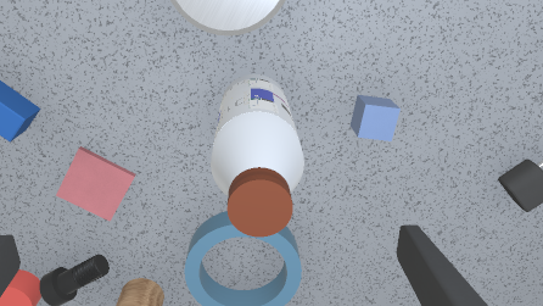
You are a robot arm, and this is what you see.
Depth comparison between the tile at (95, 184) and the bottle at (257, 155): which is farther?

the tile

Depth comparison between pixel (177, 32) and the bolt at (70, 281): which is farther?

the bolt at (70, 281)

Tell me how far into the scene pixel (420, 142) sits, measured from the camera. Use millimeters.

364 millimeters

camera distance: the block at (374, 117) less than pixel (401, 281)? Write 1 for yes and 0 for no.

1

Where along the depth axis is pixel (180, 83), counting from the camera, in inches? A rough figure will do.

13 inches

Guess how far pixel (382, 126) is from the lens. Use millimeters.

329 millimeters

